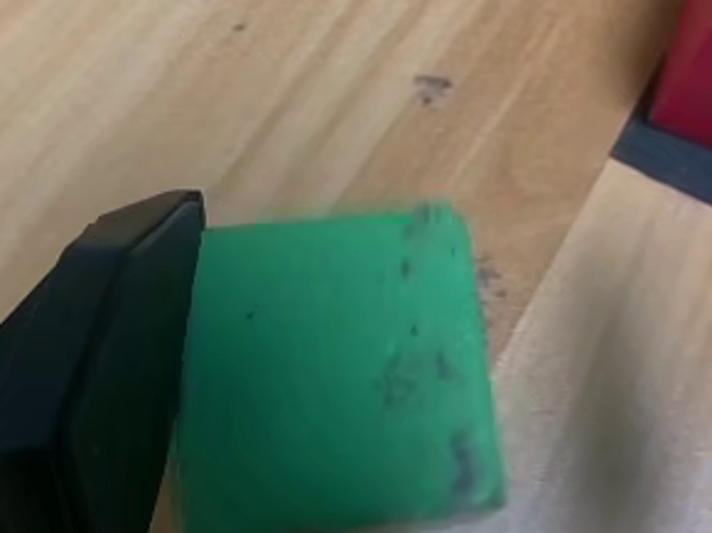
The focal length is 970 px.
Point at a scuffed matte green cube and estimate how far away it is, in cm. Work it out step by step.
Location: (340, 404)
Edges: (314, 223), (346, 528)
Apparent size = sqrt((346 - 314)^2 + (528 - 223)^2) = 307 px
Actual size ≈ 3.9 cm
Distance from the camera = focal length * actual size / apparent size = 970 * 3.9 / 307 = 12.3 cm
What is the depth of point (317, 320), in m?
0.12
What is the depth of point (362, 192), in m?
0.18
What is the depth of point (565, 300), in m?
0.17
